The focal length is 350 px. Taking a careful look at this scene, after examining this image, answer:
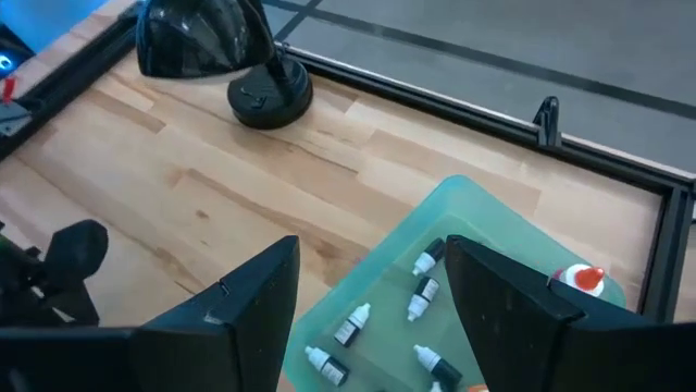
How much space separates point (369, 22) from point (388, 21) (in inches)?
4.44

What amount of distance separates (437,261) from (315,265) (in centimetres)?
13.8

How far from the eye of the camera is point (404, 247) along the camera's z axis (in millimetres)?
402

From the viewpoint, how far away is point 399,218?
427 mm

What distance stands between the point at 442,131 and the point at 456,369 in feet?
0.967

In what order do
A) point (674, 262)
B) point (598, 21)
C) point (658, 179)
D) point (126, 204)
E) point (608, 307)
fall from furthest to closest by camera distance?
point (598, 21) > point (126, 204) > point (658, 179) > point (674, 262) > point (608, 307)

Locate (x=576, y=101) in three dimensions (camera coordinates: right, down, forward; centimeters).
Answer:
(104.4, -41.6, 158.9)

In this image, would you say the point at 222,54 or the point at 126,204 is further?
the point at 126,204

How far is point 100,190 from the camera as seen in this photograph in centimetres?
50.6

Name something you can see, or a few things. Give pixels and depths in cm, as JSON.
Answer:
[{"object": "red-topped dropper", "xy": [585, 280], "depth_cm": 26.9}]

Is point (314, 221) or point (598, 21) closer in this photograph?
point (314, 221)

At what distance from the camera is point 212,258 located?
1.414 feet

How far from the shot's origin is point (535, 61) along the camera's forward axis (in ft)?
5.704

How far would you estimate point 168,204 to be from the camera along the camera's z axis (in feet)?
1.570

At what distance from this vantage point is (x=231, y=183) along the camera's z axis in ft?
1.588

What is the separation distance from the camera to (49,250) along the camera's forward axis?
353 millimetres

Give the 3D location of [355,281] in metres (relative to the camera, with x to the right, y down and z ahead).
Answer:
(0.009, 0.092, 0.374)

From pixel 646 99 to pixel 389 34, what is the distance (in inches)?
49.42
